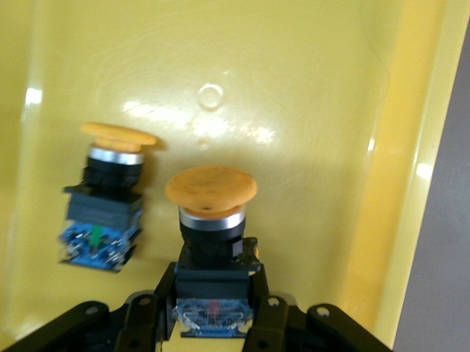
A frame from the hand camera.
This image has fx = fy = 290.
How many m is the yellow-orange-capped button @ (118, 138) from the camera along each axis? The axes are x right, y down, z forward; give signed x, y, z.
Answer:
[-0.064, -0.021, 0.153]
